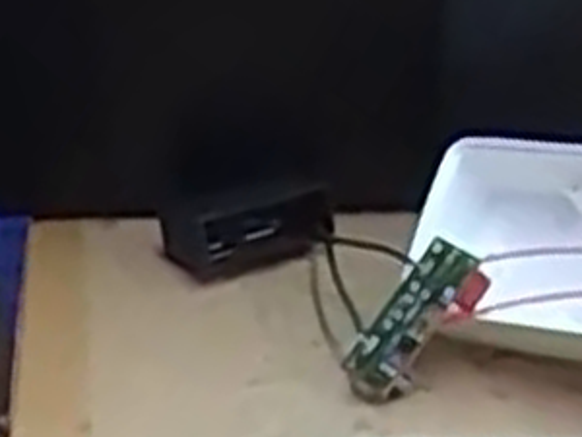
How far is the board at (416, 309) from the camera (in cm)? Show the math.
Edges: (469, 253), (358, 397)
Physical size ≈ 4.9 cm
Size in pixels = √((469 - 358)² + (397 - 253)²) = 182 px
Focal length ≈ 1480 px
Distance from the camera = focal length · physical size / size in pixels = 1480 · 4.9 / 182 = 39.8 cm
